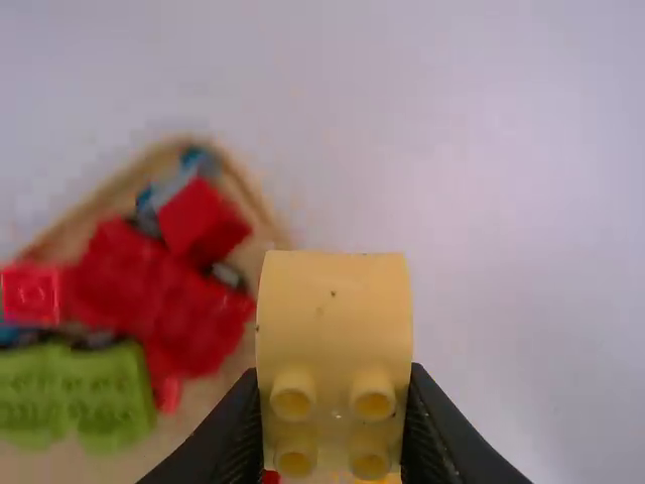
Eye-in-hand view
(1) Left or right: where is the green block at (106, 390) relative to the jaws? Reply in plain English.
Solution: To reach the green block at (106, 390), the hand has to go left.
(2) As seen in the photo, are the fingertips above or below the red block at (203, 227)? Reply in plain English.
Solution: The fingertips appear below the red block at (203, 227) in the photo.
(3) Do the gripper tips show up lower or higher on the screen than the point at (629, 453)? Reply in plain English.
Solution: In the picture, the gripper tips appear higher than the point at (629, 453).
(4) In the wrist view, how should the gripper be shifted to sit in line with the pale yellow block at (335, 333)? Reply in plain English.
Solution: Relative to where the gripper currently aims, the pale yellow block at (335, 333) lies 0.0 cm right and 2.2 cm up.
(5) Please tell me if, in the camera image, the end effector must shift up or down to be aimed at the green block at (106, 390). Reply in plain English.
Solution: To point right at the green block at (106, 390), the image-frame shift for the gripper is down.
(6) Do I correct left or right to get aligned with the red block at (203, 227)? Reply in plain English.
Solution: For alignment with the red block at (203, 227), the direction of travel is left.
